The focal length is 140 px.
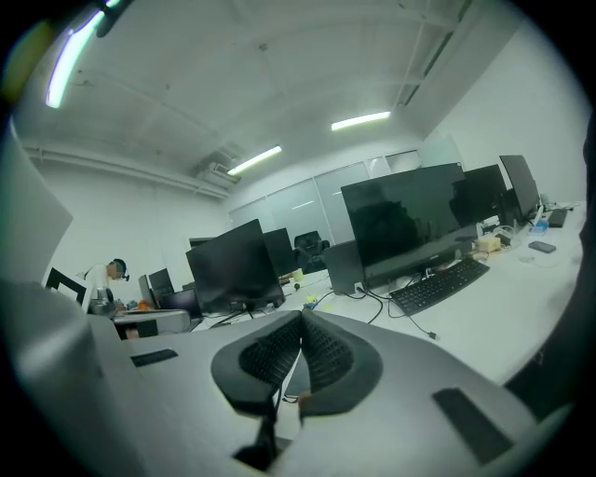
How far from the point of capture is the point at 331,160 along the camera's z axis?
9.986ft

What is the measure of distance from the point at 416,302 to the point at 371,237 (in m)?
0.280

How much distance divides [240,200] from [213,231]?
1.084 meters

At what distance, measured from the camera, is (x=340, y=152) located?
2984mm

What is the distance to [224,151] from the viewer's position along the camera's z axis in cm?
279.5

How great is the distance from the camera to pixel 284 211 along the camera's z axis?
3.336 meters

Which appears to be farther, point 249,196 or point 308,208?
point 249,196

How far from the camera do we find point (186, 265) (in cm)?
236.9

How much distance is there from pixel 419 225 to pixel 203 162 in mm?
4160

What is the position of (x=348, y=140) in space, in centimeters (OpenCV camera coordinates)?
(115.3, -240.3, 291.7)

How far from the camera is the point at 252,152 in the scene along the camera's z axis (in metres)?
3.265

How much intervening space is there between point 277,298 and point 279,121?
3476 mm

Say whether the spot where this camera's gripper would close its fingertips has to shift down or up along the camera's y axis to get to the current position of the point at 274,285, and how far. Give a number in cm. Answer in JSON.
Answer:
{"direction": "down", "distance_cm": 15.1}

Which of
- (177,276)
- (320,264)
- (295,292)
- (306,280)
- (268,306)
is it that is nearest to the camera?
(268,306)

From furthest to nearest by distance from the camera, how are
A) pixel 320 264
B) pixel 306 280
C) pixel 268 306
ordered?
pixel 320 264 > pixel 306 280 > pixel 268 306

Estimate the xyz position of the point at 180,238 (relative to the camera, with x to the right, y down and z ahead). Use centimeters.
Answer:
(-247.3, -3.0, 238.1)

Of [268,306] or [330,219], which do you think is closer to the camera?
[268,306]

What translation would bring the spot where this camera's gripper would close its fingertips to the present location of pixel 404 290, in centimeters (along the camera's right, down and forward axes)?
(40.0, 14.0, 34.4)

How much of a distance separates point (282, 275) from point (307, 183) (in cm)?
263.8

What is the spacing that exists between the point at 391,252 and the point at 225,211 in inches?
164.34

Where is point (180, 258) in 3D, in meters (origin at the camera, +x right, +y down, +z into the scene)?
(-2.370, 0.374, 2.269)

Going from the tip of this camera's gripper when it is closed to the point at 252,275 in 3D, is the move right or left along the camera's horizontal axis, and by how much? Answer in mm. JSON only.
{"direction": "left", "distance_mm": 217}

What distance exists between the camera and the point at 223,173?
298.9 centimetres

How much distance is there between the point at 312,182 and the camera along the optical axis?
316.8 centimetres

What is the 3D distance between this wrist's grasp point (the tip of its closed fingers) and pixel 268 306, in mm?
782

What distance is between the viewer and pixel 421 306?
1.136ft

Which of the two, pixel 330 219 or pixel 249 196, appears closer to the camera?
pixel 330 219
